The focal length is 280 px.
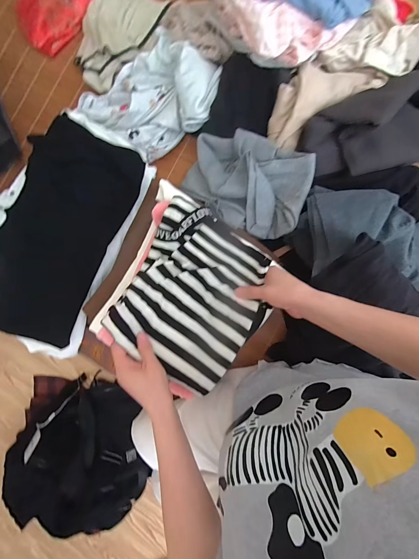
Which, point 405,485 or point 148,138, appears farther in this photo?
point 148,138

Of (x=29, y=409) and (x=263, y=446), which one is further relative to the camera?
(x=29, y=409)

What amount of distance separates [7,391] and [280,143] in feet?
4.316

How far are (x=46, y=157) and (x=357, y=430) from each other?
754mm

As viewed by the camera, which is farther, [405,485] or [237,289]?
[237,289]

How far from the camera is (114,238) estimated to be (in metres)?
0.621

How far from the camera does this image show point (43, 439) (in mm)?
937

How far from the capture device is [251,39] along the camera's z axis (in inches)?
17.93

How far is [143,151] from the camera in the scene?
25.79 inches

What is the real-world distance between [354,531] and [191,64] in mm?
733

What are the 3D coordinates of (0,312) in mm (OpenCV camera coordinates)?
(-482, 76, 637)

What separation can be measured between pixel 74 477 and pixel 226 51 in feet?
4.052

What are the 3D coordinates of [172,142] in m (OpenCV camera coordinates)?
(-0.087, -0.324, 0.654)

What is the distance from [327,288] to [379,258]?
95 millimetres

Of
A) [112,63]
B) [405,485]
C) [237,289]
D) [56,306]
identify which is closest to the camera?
[405,485]

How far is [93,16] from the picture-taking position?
0.687 metres

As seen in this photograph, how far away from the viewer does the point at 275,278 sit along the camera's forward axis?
43.8cm

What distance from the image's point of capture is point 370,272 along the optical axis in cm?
44.3

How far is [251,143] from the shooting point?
1.865ft

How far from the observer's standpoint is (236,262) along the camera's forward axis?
476 mm

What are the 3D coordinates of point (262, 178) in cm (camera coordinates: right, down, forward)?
(10.7, -20.2, 55.4)

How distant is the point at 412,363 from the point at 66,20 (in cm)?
107.4

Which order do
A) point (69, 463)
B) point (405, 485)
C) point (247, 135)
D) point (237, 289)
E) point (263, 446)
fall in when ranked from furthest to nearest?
point (69, 463) → point (247, 135) → point (237, 289) → point (263, 446) → point (405, 485)
